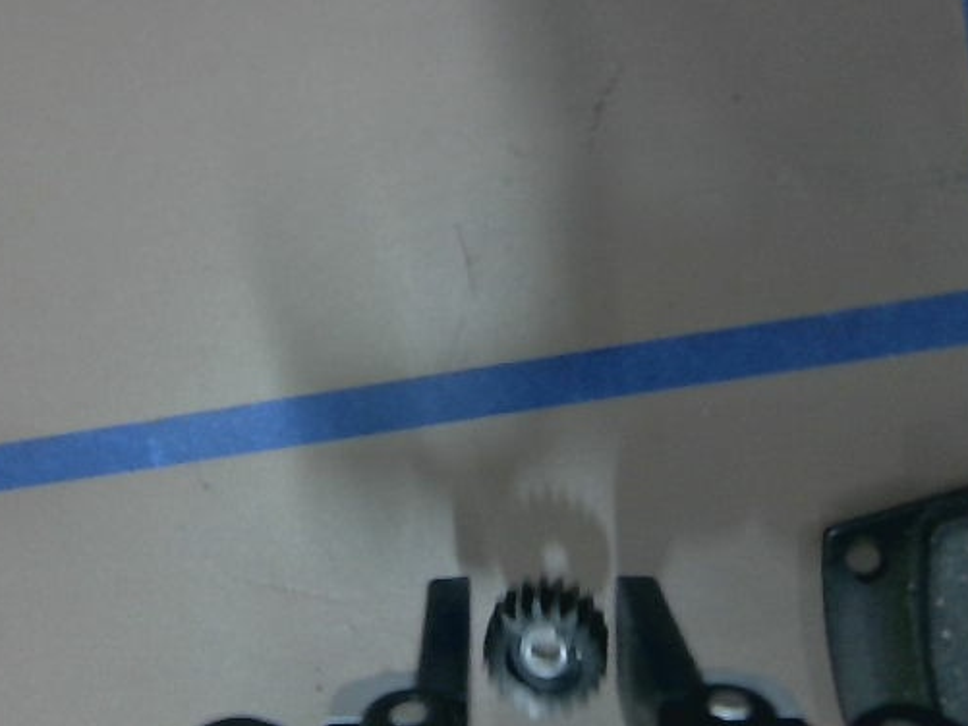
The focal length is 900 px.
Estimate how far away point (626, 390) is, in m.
0.173
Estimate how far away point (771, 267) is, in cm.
16.7
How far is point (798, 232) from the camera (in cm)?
16.6
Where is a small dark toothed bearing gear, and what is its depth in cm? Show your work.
Pixel: (547, 636)
Endpoints: (545, 580), (545, 713)
Span in the image = 713 - 580 = 133 px
True span: about 2.3 cm
Distance = focal length * true span / span in the image = 900 * 2.3 / 133 = 15.6 cm
